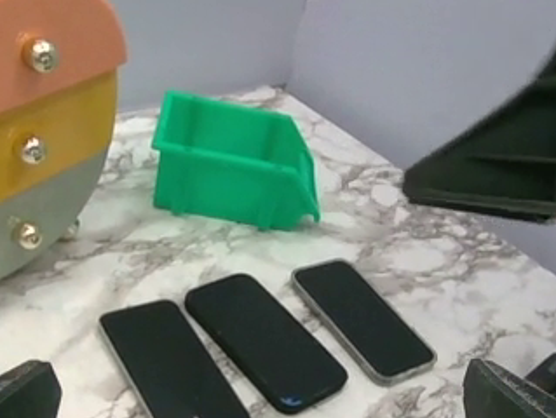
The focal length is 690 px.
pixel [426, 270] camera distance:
0.733 m
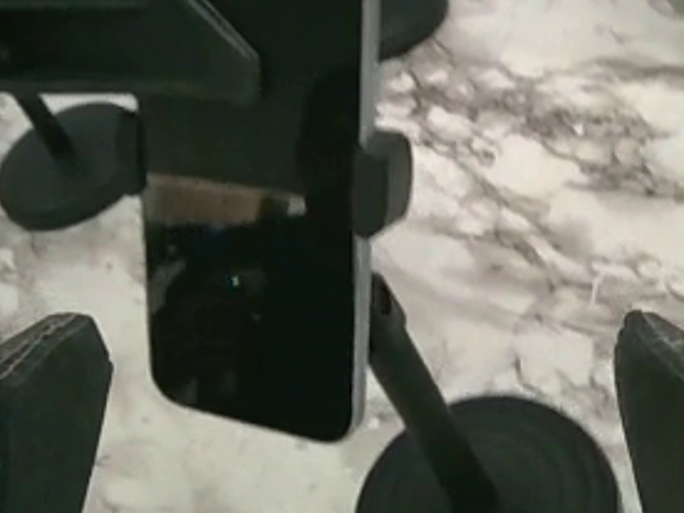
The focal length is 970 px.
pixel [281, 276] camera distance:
0.277 m
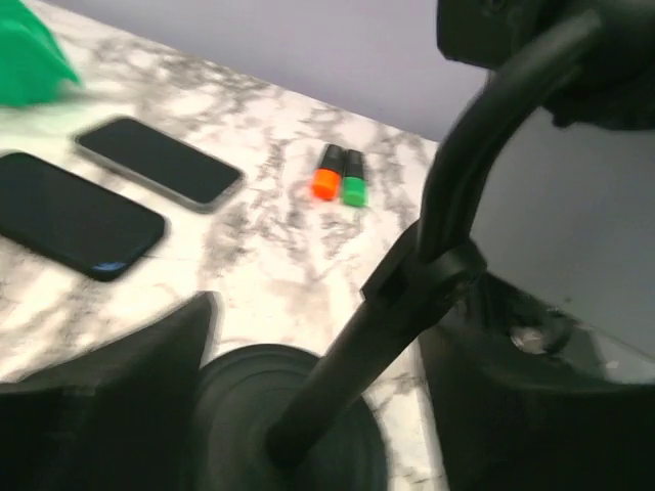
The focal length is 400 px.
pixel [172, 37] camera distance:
0.612 m
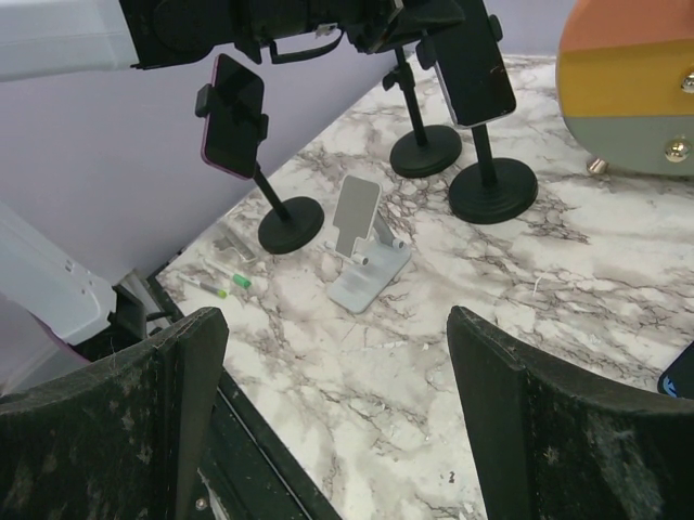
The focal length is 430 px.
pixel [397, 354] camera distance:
0.463 m
